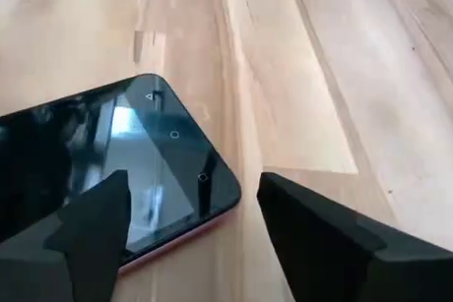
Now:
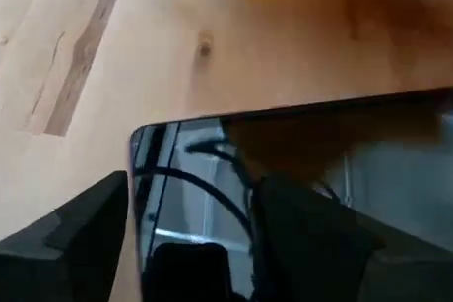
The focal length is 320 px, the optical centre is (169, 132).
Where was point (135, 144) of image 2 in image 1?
moved
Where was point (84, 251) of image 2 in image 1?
on the gripper
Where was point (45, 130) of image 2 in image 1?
out of view
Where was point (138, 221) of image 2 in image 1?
moved
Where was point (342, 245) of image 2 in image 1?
on the gripper
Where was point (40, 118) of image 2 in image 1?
out of view
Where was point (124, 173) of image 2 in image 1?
on the gripper
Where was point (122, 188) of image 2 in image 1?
on the gripper
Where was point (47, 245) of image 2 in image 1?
on the gripper
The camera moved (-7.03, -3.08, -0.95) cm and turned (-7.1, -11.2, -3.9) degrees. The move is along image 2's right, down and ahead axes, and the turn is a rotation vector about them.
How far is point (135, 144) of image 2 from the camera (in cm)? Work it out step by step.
Match in image 1: it moved, so can't triangulate
Depth ≈ 12.9 cm
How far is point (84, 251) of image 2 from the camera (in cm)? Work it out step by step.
Match in image 1: it moves with the camera, so can't triangulate
Depth ≈ 6.7 cm
